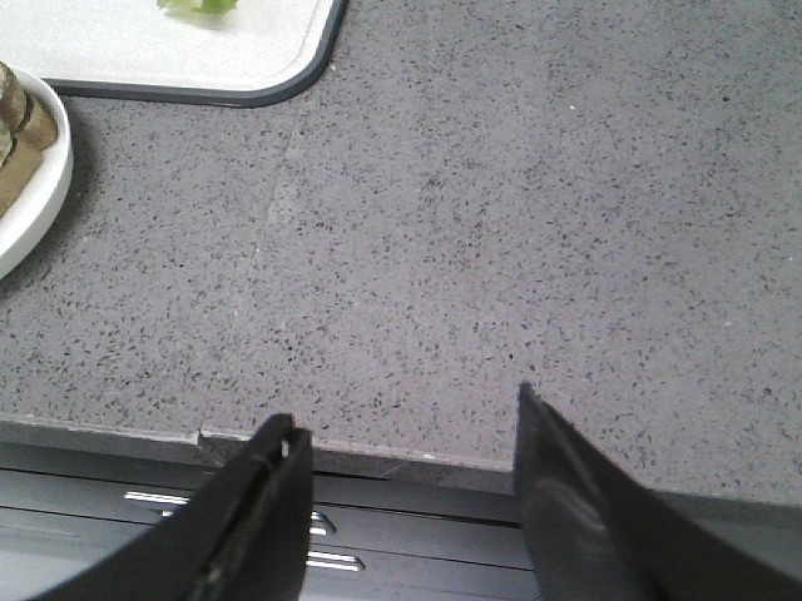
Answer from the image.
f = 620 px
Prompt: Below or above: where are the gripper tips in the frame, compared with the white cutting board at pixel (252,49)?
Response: below

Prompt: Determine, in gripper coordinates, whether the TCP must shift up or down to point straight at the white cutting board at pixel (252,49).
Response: up

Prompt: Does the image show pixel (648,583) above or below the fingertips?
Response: below

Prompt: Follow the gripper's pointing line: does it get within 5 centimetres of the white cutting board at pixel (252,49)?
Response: nope

